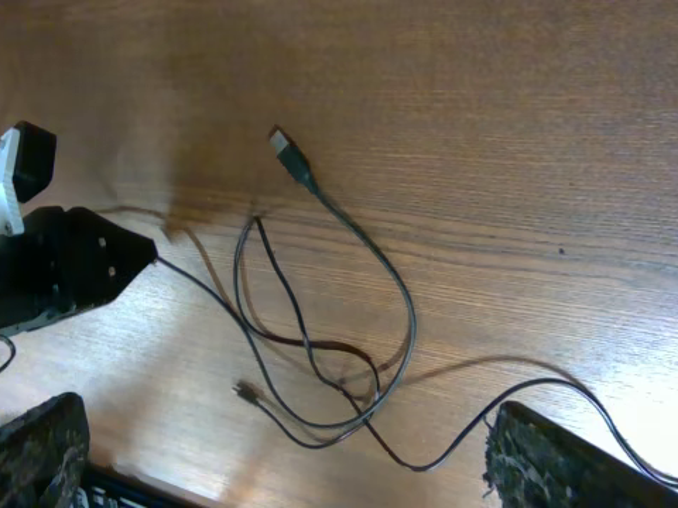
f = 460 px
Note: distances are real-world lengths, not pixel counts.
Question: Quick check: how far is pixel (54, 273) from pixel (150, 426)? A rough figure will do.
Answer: 28 centimeters

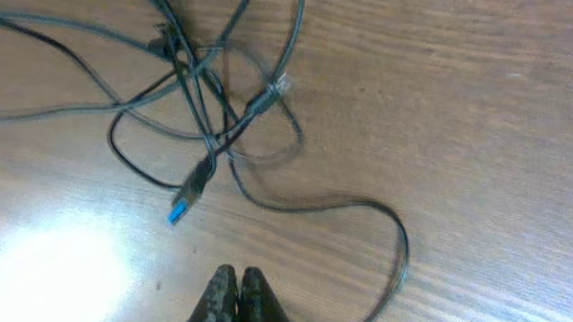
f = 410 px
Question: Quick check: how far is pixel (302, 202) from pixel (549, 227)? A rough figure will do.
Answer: 16 centimeters

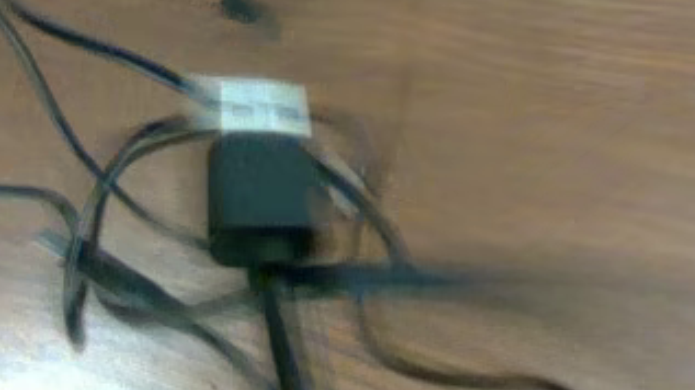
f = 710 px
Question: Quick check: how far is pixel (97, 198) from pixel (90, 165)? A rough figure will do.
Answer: 2 centimeters

